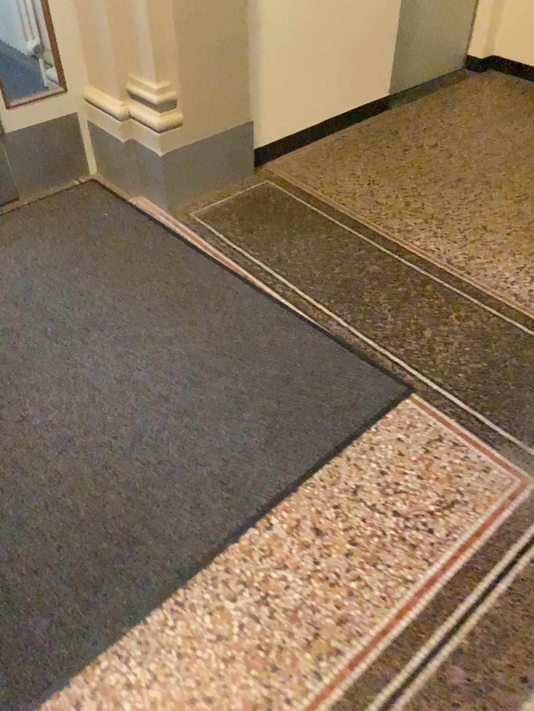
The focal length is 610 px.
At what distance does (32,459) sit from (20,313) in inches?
28.6

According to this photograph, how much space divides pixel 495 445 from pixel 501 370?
1.11 ft

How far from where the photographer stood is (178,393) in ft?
6.64

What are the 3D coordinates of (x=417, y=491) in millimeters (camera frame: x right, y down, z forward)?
(434, 392, 1758)

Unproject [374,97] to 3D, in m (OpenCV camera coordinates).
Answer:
(0.62, -1.49, 3.50)

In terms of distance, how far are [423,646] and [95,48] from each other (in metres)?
2.65

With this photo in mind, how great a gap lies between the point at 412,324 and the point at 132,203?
1463 mm

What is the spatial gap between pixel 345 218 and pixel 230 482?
153 cm

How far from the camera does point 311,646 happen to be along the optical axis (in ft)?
4.76

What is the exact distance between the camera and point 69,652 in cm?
144

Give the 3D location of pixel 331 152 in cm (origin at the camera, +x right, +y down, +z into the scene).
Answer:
(35, -111, 331)

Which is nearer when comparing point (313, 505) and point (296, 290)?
point (313, 505)

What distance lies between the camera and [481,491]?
5.76 ft

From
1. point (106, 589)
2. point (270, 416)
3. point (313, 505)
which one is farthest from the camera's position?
point (270, 416)

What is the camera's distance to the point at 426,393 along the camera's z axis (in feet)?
6.67

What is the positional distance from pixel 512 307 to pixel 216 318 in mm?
1142

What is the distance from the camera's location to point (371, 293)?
2.43m

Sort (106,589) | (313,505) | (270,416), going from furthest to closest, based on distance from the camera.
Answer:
1. (270,416)
2. (313,505)
3. (106,589)

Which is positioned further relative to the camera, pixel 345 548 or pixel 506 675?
pixel 345 548

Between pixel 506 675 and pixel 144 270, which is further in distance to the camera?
pixel 144 270

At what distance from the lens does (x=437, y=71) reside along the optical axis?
3979 mm

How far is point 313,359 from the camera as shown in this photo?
2.14 meters

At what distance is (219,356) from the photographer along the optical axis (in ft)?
7.06
